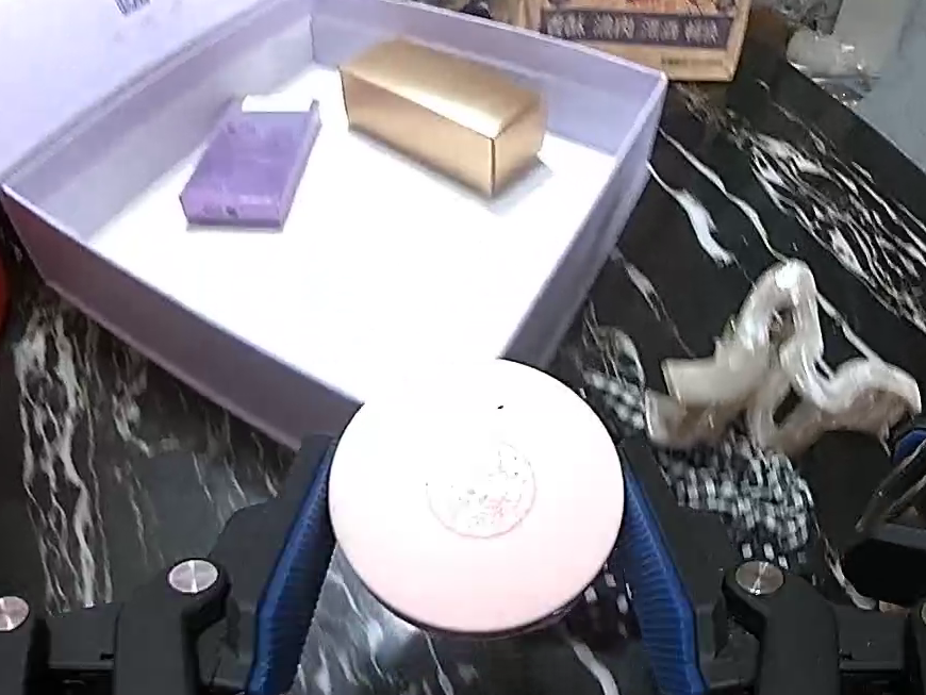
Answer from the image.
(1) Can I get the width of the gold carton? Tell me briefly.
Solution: About 5.7 cm across.
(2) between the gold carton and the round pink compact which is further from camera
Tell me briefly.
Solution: Looks like the gold carton.
